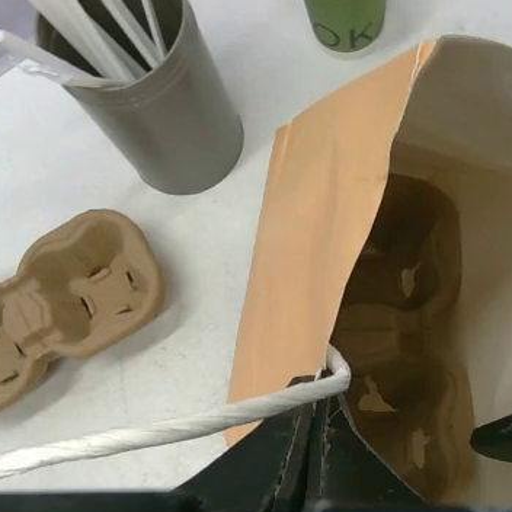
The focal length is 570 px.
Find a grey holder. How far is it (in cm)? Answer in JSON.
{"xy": [172, 122], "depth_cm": 40.6}
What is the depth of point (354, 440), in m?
0.101
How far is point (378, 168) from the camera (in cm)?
12.8
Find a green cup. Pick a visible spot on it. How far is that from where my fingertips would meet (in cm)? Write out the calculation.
Where the fingertips would meet: pixel (316, 395), depth ≈ 14.9 cm
Green cup: pixel (346, 3), depth ≈ 44.4 cm
Ahead = object depth − fingertip depth = 44.4 − 14.9 = 29.5 cm
Right of the fingertips ≈ 1.4 cm
Down from the fingertips ≈ -27.2 cm
Straight-line distance = √(ahead² + right² + down²) = √(29.5² + 1.4² + (-27.2)²) = 40.2 cm
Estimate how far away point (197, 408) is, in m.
0.469
